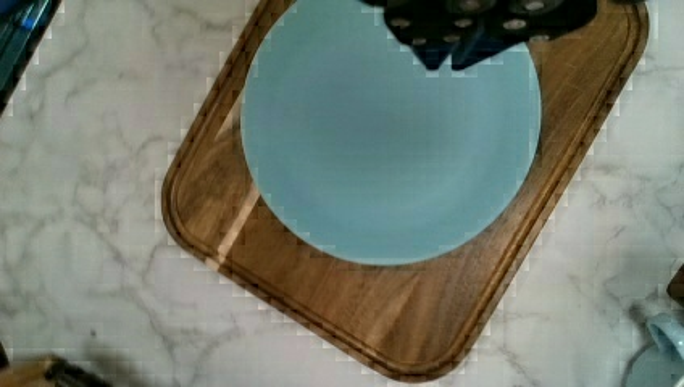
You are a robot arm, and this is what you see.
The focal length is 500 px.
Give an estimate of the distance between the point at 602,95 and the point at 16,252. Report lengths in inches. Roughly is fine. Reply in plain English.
The point at 16,252 lies at a distance from the point at 602,95 of about 23 inches.

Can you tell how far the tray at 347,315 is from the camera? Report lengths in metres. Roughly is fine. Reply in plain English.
The camera is separated from the tray at 347,315 by 0.44 metres.

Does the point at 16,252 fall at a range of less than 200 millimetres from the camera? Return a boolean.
false

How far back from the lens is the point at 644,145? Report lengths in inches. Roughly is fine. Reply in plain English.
The depth of the point at 644,145 is 17 inches.

